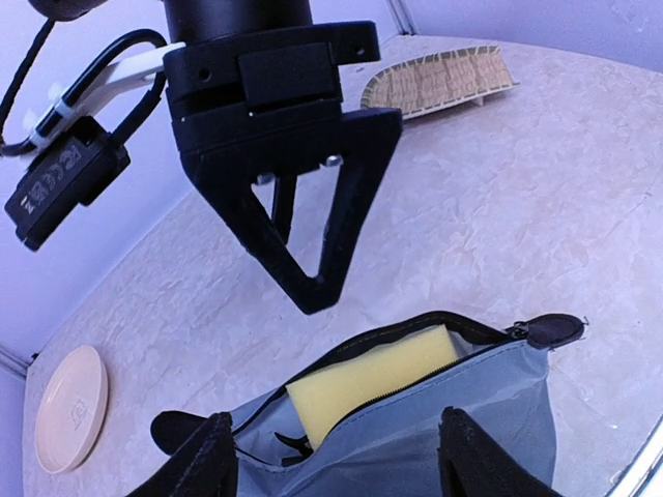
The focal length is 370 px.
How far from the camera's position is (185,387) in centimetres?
34.5

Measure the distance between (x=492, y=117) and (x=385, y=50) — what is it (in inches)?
15.20

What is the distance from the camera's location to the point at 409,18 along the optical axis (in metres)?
0.72

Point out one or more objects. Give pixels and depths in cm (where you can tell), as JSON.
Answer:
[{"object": "yellow block", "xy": [373, 378], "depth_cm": 16.7}, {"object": "grey zip pouch", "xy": [435, 425]}]

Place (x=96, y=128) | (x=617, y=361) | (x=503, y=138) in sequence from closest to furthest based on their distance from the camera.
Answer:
(x=96, y=128)
(x=617, y=361)
(x=503, y=138)

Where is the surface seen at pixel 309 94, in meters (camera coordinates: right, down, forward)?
(-0.007, -0.044, 0.098)

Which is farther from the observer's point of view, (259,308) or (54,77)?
(54,77)

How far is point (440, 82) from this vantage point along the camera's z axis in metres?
0.47

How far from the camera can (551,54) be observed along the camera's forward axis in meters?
0.42

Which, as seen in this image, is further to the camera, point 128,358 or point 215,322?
point 128,358

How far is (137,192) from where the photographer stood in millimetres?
623

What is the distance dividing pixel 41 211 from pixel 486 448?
155mm

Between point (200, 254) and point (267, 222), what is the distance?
15.89 inches

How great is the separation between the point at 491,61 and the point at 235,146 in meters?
0.47

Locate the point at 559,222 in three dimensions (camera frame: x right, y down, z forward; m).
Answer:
(0.193, -0.023, 0.270)

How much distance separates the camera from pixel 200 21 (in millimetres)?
96

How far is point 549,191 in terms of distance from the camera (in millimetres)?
293

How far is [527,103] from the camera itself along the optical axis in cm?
38.1
